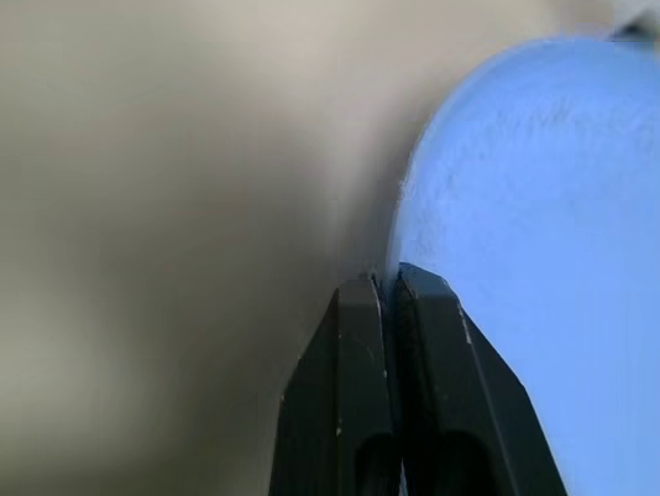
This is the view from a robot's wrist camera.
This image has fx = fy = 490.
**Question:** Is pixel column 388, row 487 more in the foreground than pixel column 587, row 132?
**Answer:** Yes

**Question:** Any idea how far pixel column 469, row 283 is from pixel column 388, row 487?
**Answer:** 70 mm

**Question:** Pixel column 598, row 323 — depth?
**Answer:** 139 mm

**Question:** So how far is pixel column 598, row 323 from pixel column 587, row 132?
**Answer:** 60 mm

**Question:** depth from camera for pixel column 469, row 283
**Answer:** 123 mm

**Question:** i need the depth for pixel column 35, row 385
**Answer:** 84 mm

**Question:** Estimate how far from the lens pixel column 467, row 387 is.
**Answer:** 64 mm

